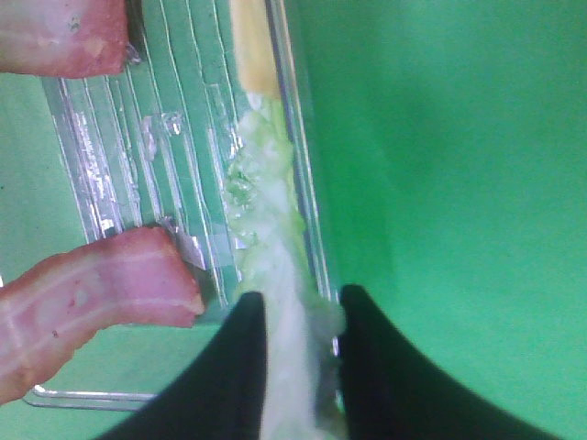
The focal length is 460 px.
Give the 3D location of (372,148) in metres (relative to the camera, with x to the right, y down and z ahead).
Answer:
(0.030, -0.021, 0.176)

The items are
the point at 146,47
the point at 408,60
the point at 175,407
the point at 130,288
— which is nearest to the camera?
the point at 175,407

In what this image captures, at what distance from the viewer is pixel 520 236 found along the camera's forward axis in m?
0.170

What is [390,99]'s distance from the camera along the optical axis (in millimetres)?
170

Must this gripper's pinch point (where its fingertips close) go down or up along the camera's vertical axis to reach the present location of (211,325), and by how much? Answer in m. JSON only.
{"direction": "down", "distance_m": 0.026}

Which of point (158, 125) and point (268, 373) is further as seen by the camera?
point (158, 125)

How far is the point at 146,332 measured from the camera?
8.87 inches

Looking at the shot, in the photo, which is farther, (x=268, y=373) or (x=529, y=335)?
(x=529, y=335)

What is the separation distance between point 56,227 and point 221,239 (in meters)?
0.086

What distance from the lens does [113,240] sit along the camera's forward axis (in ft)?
0.695

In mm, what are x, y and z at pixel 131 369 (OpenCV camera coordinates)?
(-68, 70, 194)

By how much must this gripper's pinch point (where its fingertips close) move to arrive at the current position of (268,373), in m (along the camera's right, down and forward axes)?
(-0.006, 0.009, -0.013)

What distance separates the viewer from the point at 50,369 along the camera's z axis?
0.630ft

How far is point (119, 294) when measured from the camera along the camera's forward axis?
217mm

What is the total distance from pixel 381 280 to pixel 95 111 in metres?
0.143

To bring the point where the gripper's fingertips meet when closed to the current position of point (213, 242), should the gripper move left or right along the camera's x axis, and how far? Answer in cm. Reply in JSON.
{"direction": "left", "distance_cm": 3.6}

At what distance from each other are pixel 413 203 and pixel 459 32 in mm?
63

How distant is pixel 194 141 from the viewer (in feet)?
0.635

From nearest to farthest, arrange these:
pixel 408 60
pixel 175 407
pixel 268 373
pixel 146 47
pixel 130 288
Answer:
pixel 175 407, pixel 268 373, pixel 408 60, pixel 146 47, pixel 130 288

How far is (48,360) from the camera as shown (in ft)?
0.626

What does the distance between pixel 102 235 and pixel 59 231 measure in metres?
0.024

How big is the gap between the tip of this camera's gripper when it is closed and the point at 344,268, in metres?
0.074

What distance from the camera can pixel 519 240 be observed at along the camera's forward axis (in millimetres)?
171

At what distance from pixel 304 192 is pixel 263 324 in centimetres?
8.4

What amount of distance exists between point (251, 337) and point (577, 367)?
0.148 meters

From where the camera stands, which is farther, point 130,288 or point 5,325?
point 130,288

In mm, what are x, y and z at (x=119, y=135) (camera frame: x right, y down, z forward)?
(-76, -30, 202)
